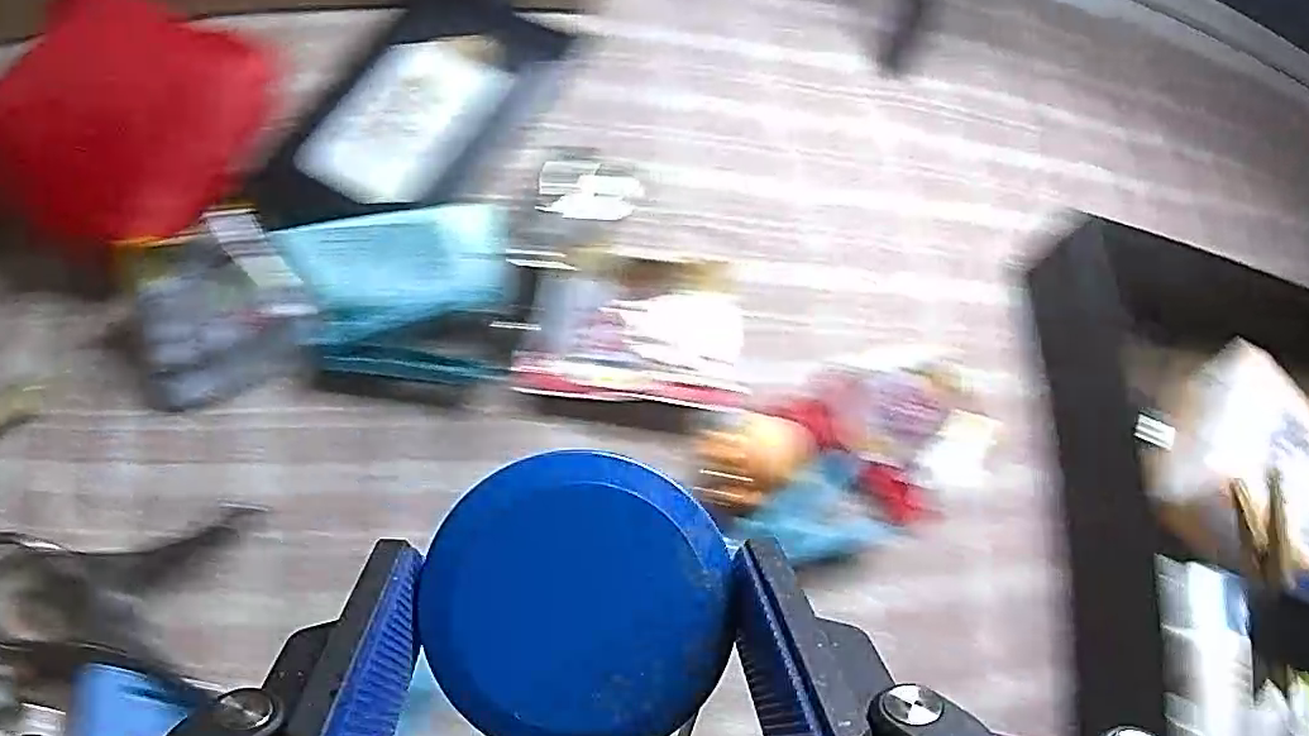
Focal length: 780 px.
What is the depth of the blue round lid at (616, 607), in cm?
11.2
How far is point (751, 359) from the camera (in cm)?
25.4
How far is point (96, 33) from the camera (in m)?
0.214
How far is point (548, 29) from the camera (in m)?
0.279
